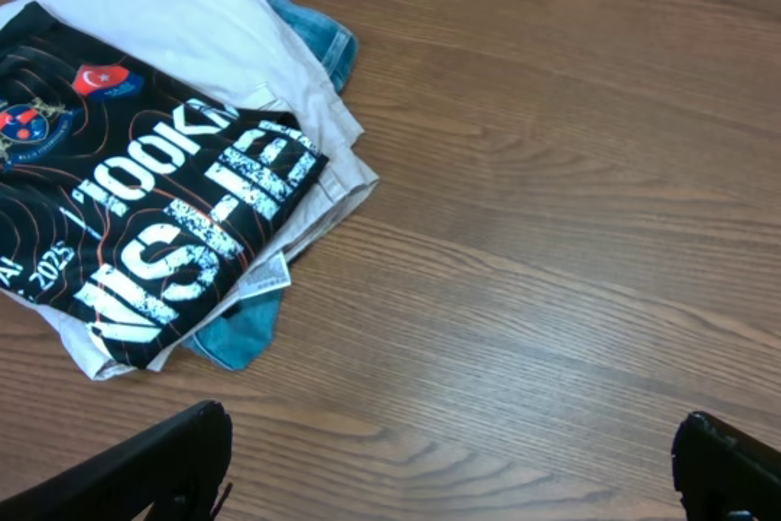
Determine the lateral and vertical displacement of the end effector required to align it with the cloth at (224, 48) in the gripper's frame. Measure in mm.
left: 172, then up: 62

How far ahead of the fingertips, along the gripper's axis, is the cloth at (224, 48)? Measure in mm.
310

